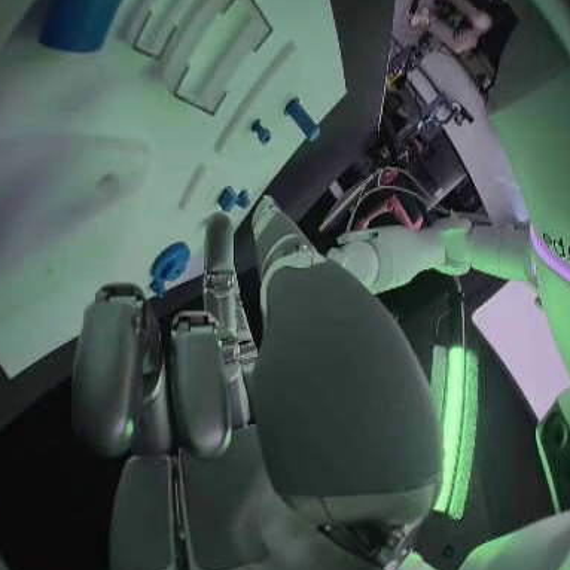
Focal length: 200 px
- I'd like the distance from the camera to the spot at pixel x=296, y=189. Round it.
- It's about 47 centimeters away.
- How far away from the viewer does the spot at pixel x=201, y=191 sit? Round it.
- Roughly 21 centimeters from the viewpoint.
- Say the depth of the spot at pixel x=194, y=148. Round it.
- 16 centimeters from the camera.
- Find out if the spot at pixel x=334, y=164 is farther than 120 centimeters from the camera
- Nope
